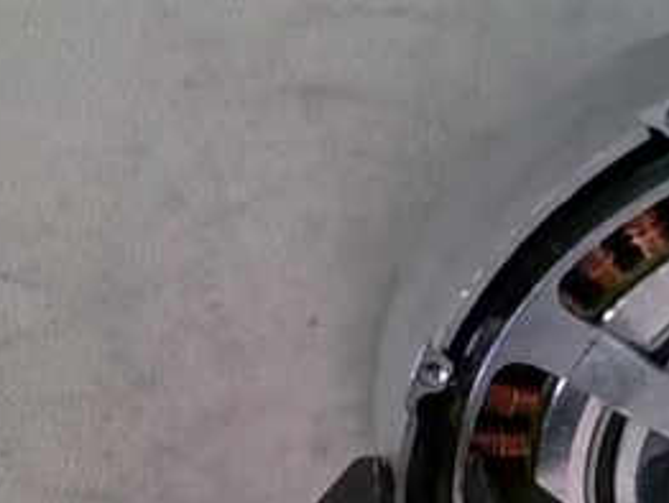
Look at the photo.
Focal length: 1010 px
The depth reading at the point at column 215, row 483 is 5.4 inches.
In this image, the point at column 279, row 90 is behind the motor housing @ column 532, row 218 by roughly 1.2 inches.
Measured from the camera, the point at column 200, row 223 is 5.0 inches away.
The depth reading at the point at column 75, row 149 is 4.8 inches.
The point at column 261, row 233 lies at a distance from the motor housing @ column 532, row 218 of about 1.8 inches.
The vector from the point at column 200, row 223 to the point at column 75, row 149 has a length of 0.7 inches.
